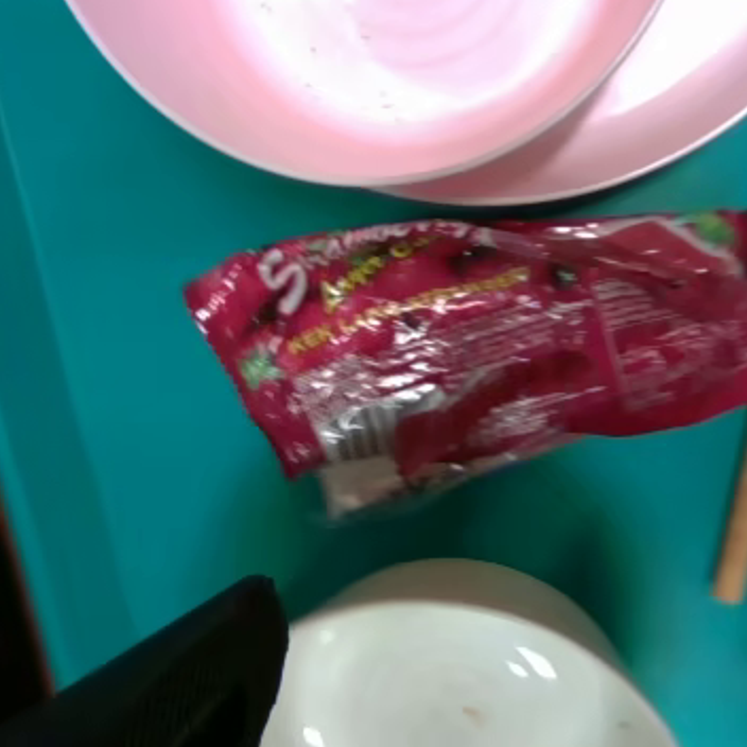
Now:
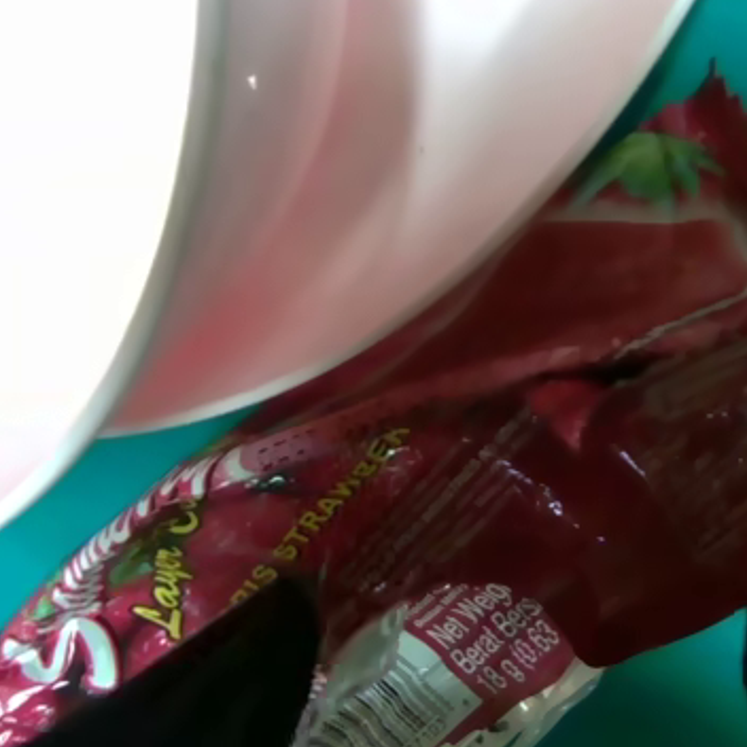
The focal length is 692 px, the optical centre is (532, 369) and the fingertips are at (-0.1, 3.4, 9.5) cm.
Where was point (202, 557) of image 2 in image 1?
[383, 276]
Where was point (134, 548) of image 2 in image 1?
[374, 247]
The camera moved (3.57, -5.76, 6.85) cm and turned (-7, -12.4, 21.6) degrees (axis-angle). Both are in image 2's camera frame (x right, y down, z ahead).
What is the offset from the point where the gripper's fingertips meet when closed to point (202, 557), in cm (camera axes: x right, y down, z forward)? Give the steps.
Match in image 1: (383, 276)
Lens distortion: small
With the camera's turn undone = (383, 276) rotated by (7, 12.4, -21.6) degrees = (491, 227)
Disparity in y = 227 - 557 = -330 px
Pixels from centre = 227 - 369 = -142 px
Depth = (focal length * move down - pixels from centre * move ahead) / disparity = (692 * (-5.76) - (-142) * 6.85) / (-330) = (-3985.92 - (-972.7)) / (-330) = -3013.22 / (-330) = 9.1 cm
Right of the camera = (x - centre x) * depth / focal length = (202 - 532) * 9.1 / 692 = -4.3 cm
Down from the camera = (y - centre y) * depth / focal length = (557 - 369) * 9.1 / 692 = 2.5 cm
From the fingertips = (right, down, depth) - fingertips = (-4.3, 2.5, 9.1) - (-0.1, 3.4, 9.5) = (-4.2, -0.9, -0.4) cm
Between the fingers? maybe
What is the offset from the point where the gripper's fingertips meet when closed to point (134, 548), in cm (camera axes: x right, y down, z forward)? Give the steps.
Match in image 1: (374, 247)
Lens distortion: small
With the camera's turn undone = (374, 247) rotated by (7, 12.4, -21.6) degrees = (472, 204)
Disparity in y = 204 - 548 = -344 px
Pixels from centre = 204 - 369 = -165 px
Depth = (focal length * move down - pixels from centre * move ahead) / disparity = (692 * (-5.76) - (-165) * 6.85) / (-344) = (-3985.92 - (-1130.25)) / (-344) = -2855.67 / (-344) = 8.3 cm
Right of the camera = (x - centre x) * depth / focal length = (134 - 532) * 8.3 / 692 = -4.8 cm
Down from the camera = (y - centre y) * depth / focal length = (548 - 369) * 8.3 / 692 = 2.1 cm
From the fingertips = (right, down, depth) - fingertips = (-4.8, 2.1, 8.3) - (-0.1, 3.4, 9.5) = (-4.7, -1.3, -1.2) cm
Between the fingers? maybe
